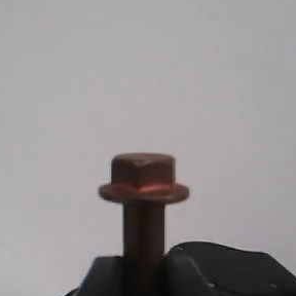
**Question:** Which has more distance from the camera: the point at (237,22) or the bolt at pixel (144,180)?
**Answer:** the point at (237,22)

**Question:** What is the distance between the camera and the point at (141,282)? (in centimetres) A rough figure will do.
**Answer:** 11 centimetres, roughly.

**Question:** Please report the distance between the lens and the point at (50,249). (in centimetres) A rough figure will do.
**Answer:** I'd estimate 74 centimetres.

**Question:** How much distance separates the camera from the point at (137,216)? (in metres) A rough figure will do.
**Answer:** The point at (137,216) sits about 0.10 metres away.

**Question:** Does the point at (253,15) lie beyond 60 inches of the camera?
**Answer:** No

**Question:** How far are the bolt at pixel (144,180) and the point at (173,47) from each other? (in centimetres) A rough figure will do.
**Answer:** I get 62 centimetres.

